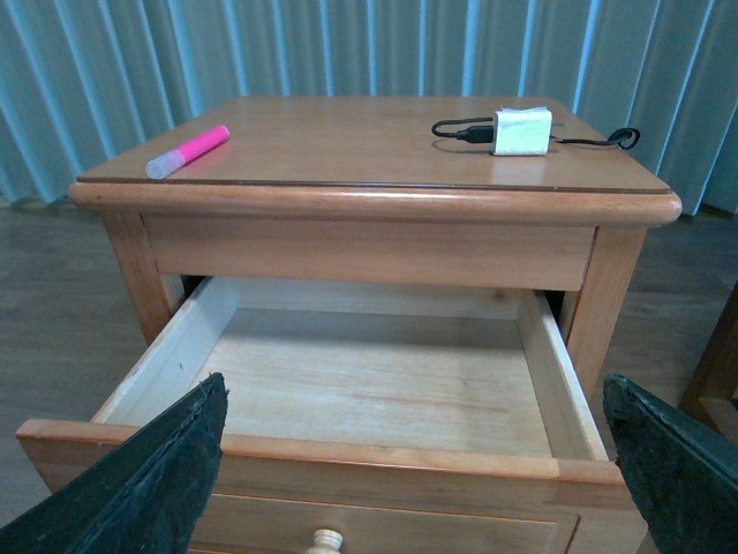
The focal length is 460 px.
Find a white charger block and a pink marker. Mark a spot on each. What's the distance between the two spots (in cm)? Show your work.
White charger block: at (521, 129), depth ~ 39.2 cm
Pink marker: at (193, 149), depth ~ 40.3 cm
Offset in the image plane ~ 28.6 cm
Depth offset = 40.3 - 39.2 = 1.1 cm
Total distance = sqrt(offset in the image plane**2 + depth offset**2) = sqrt(28.6**2 + 1.1**2) = 28.6 cm
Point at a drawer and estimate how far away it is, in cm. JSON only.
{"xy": [421, 414], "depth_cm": 41.3}
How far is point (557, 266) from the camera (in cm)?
36.9
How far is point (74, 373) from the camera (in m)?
0.896
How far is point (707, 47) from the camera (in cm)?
119.0
